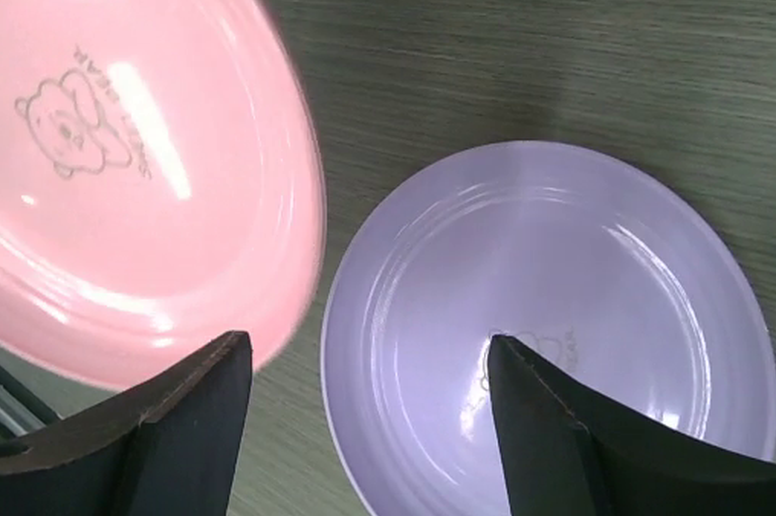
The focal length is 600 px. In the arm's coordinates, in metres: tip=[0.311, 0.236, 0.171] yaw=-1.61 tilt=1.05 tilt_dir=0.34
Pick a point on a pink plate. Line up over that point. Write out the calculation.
Pink plate: at (86, 138)
Spot straight below the gripper: (539, 330)
Gap right in the image ≈ -0.108 m
Gap up in the image ≈ 0.067 m
Image right, in the arm's axes = (cos(yaw), sin(yaw)) = (cos(-1.61), sin(-1.61)) = (-0.039, -0.999)
Image up, in the arm's axes = (-sin(yaw), cos(yaw)) = (0.999, -0.039)
Move = gap right × image right + gap up × image up = -0.108 × (-0.039, -0.999) + 0.067 × (0.999, -0.039) = (0.071, 0.105) m
Target = tip + move = (0.311, 0.236) + (0.071, 0.105) = (0.382, 0.341) m
Distance to move = √(0.071² + 0.105²) = 0.127 m
Lined up to begin with (within 0.02 m)? 0.127 ≥ 0.02, so no
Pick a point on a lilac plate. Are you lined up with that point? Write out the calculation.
Lilac plate: at (575, 275)
Spot straight below the gripper: (539, 330)
Gap right in the image ≈ 0.016 m
Gap up in the image ≈ 0.025 m
Image right, in the arm's axes = (cos(yaw), sin(yaw)) = (cos(-1.61), sin(-1.61)) = (-0.039, -0.999)
Image up, in the arm's axes = (-sin(yaw), cos(yaw)) = (0.999, -0.039)
Move = gap right × image right + gap up × image up = 0.016 × (-0.039, -0.999) + 0.025 × (0.999, -0.039) = (0.024, -0.017) m
Target = tip + move = (0.311, 0.236) + (0.024, -0.017) = (0.335, 0.219) m
Distance to move = √(0.024² + (-0.017)²) = 0.029 m
Lined up (within 0.02 m)? 0.029 ≥ 0.02, so no
